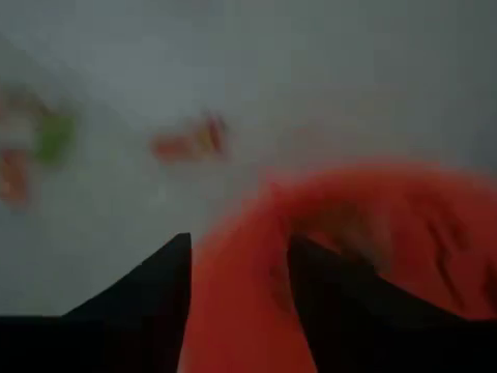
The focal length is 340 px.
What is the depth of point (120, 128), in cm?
24.6
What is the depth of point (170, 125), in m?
0.237
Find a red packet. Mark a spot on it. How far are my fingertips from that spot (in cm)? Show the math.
Where the fingertips would meet: at (243, 246), depth: about 10.9 cm
Red packet: at (11, 156), depth: about 26.9 cm
Ahead = object depth - fingertip depth = 26.9 - 10.9 = 16.0 cm
Right of the fingertips: about -17.1 cm
Down from the fingertips: about -4.4 cm
Distance = sqrt(ahead^2 + right^2 + down^2) = sqrt(16.0^2 + (-17.1)^2 + (-4.4)^2) = 23.8 cm
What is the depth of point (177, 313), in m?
0.080
